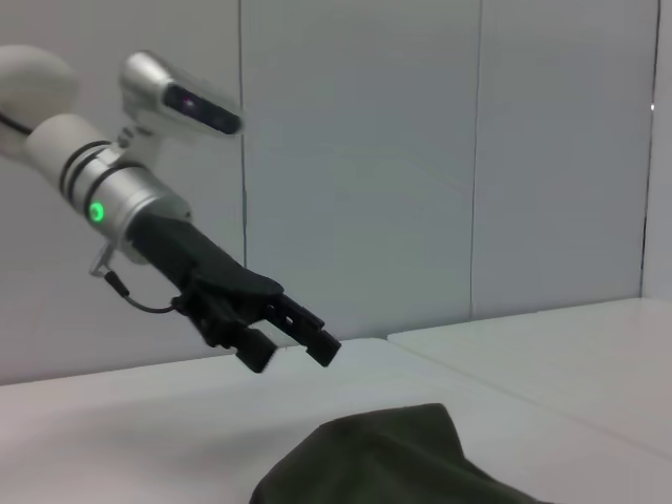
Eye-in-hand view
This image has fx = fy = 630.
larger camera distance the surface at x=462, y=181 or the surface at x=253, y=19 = The surface at x=462, y=181
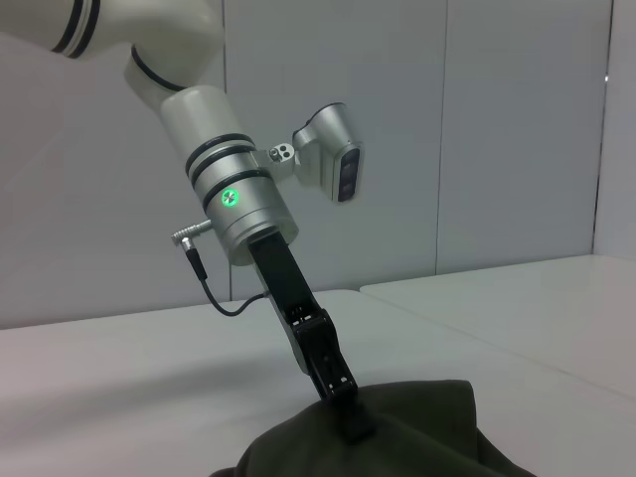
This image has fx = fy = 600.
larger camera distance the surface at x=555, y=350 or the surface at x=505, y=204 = The surface at x=505, y=204
